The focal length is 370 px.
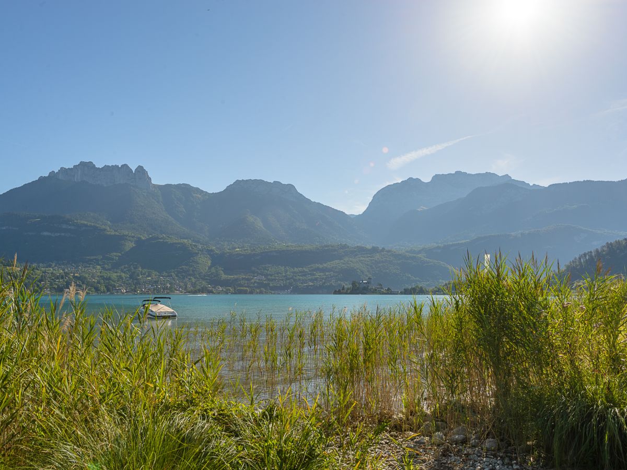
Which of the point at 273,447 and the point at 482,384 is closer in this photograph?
the point at 273,447

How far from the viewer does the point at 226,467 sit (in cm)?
295

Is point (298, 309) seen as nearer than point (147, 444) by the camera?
No

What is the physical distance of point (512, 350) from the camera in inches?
192

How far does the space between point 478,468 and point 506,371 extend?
125 cm

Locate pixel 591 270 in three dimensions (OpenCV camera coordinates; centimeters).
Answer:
(4685, 602, 6253)

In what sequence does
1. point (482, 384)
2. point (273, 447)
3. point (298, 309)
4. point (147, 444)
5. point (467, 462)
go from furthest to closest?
1. point (298, 309)
2. point (482, 384)
3. point (467, 462)
4. point (273, 447)
5. point (147, 444)

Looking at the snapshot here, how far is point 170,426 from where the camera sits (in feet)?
9.98

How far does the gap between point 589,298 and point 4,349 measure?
6.70m

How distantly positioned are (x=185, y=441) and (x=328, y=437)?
1802mm

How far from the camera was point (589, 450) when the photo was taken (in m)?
3.73

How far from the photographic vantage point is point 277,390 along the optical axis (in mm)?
9199

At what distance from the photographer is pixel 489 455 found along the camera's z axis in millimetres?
4684

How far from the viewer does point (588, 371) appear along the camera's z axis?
4.27m

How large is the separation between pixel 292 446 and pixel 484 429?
3484 mm

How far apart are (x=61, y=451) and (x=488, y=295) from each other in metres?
4.96

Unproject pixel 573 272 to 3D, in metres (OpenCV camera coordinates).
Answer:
(50.13, 7.27, 71.30)

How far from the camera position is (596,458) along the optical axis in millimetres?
3786

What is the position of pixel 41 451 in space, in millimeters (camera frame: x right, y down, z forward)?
(-2118, 1691, 2841)

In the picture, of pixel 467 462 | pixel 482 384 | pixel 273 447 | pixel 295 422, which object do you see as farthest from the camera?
pixel 482 384

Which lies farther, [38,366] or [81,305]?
[81,305]

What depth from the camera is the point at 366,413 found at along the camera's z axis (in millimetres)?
6305

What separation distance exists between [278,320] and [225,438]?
26.7 metres
